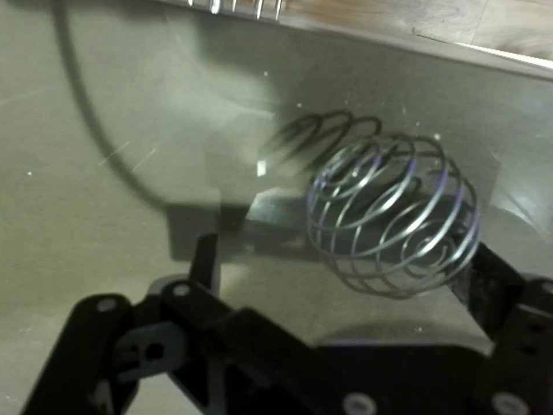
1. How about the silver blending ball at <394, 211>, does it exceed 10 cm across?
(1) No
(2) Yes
(1)
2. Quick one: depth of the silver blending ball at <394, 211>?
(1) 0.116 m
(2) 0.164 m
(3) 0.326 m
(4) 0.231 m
(2)
